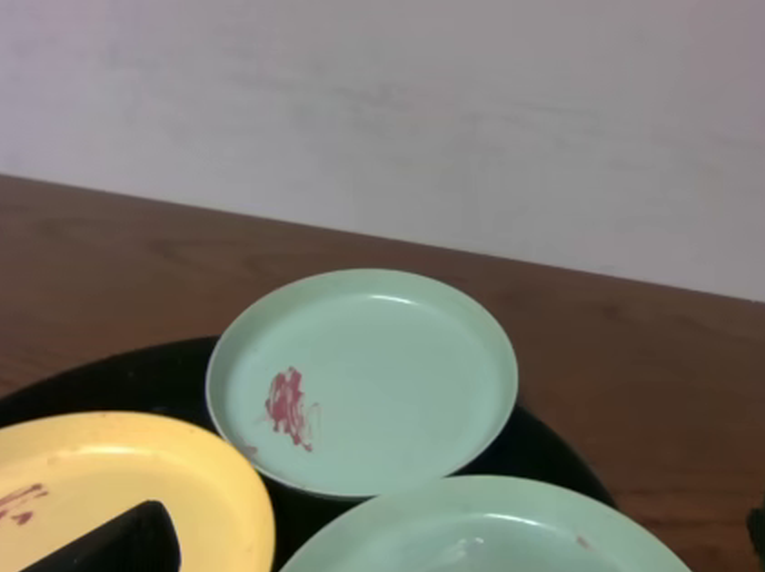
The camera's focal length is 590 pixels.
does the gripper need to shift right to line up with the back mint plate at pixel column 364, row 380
No.
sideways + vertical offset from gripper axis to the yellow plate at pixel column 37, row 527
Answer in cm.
The in-plane displacement from the gripper axis to the yellow plate at pixel column 37, row 527 amounts to 19.1 centimeters left and 12.6 centimeters down.
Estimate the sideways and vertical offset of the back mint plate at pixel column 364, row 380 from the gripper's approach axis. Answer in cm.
The in-plane displacement from the gripper axis to the back mint plate at pixel column 364, row 380 amounts to 5.5 centimeters left and 11.7 centimeters down.
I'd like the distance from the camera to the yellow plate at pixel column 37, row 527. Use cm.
Depth: 26.9 centimeters.
